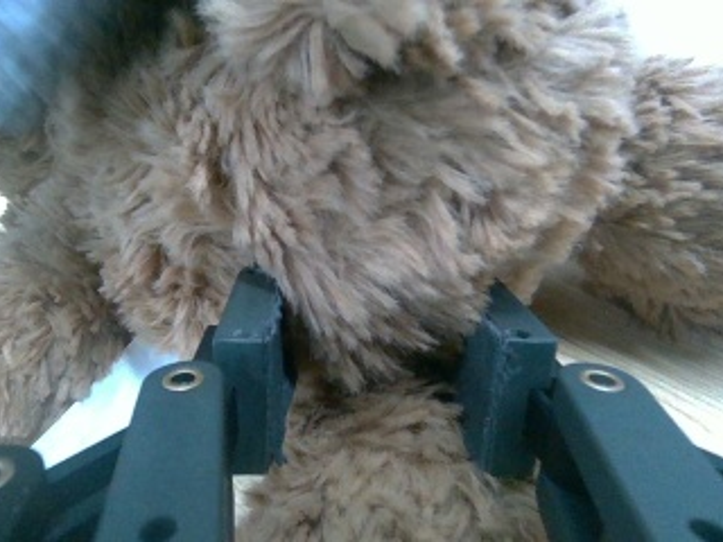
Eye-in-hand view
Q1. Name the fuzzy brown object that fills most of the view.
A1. A plush stuffed toy

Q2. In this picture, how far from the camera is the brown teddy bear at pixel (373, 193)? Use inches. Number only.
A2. 3.3

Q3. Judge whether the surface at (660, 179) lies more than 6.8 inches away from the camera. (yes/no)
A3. No

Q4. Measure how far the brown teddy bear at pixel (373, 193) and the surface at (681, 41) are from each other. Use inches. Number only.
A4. 10.2

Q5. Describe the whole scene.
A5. A close-up view shows a fluffy brown stuffed toy between the two dark jaws of a gripper. The toy lies on a pale surface, with bright light around the edges and a blurry bluish area in the upper left corner.

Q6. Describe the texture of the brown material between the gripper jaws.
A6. Shaggy, tufted fur

